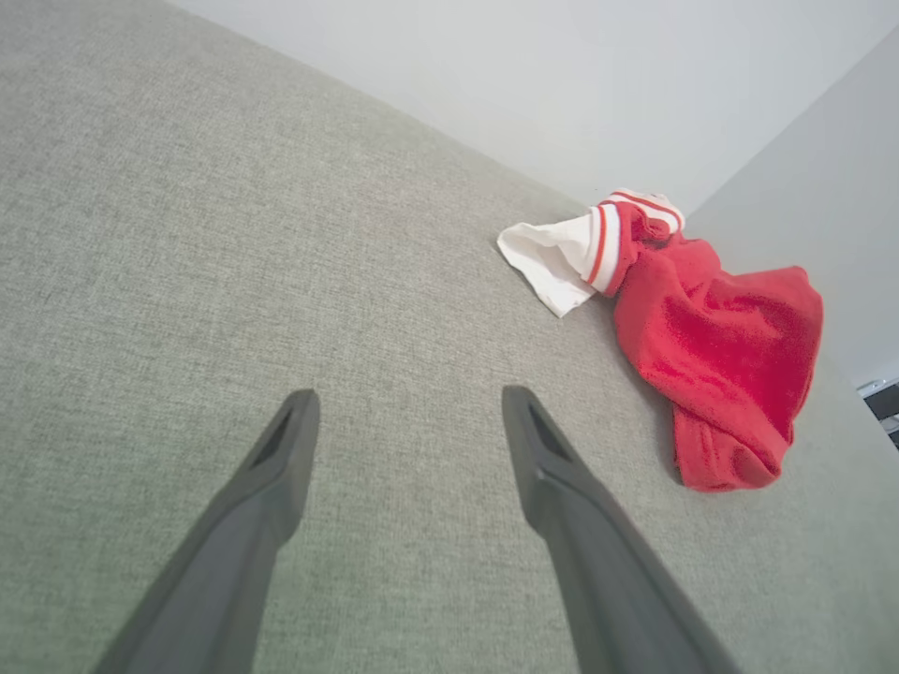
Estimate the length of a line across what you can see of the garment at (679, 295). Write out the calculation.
Real size ≈ 16.9 cm
Edge pixels: (605, 201), (793, 438)
Apparent size = √((793 - 605)² + (438 - 201)²) = 303 px
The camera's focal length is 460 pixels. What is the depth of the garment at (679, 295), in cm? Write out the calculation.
Distance from the camera = focal length · real size / apparent size = 460 · 16.9 / 303 = 25.7 cm
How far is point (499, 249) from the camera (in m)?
0.288
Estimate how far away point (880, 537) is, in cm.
28.6
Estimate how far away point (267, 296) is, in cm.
19.8
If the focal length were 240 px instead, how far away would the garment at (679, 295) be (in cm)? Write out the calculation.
Distance from the camera = focal length · real size / apparent size = 240 · 16.9 / 303 = 13.4 cm
